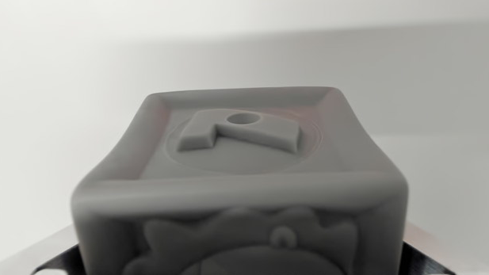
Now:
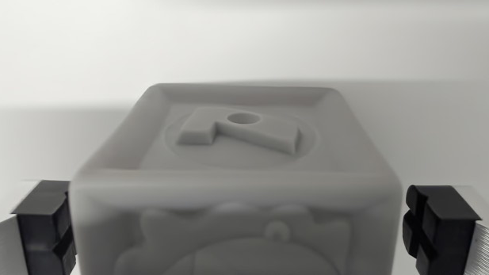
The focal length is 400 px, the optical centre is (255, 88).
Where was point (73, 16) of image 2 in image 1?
[145, 73]
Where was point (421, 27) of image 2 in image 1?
[333, 79]
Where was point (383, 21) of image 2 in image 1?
[312, 76]
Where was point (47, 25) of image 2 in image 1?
[131, 78]
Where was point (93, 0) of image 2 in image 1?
[156, 65]
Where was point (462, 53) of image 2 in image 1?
[356, 93]
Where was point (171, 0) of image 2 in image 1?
[198, 65]
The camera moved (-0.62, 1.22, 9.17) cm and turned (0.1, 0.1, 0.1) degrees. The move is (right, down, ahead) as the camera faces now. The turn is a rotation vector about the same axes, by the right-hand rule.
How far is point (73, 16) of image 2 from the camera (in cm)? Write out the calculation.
In image 1: (145, 73)
Lens distortion: small
Corrected for the turn = (145, 73) rotated by (-0.1, -0.1, -0.1) degrees = (144, 74)
Disparity in x = 144 - 73 = 71 px
Pixels from centre = 144 - 255 = -111 px
Depth = (focal length · move right - pixels from centre · move ahead) / disparity = (400 · (-0.62) - (-111) · 9.17) / 71 = (-248 - (-1017.87)) / 71 = 769.87 / 71 = 10.8 cm
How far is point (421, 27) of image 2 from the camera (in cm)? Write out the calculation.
In image 1: (333, 79)
Lens distortion: small
Corrected for the turn = (333, 79) rotated by (-0.1, -0.1, -0.1) degrees = (332, 80)
Disparity in x = 332 - 421 = -89 px
Pixels from centre = 332 - 255 = 77 px
Depth = (focal length · move right - pixels from centre · move ahead) / disparity = (400 · (-0.62) - 77 · 9.17) / (-89) = (-248 - 706.09) / (-89) = -954.09 / (-89) = 10.7 cm
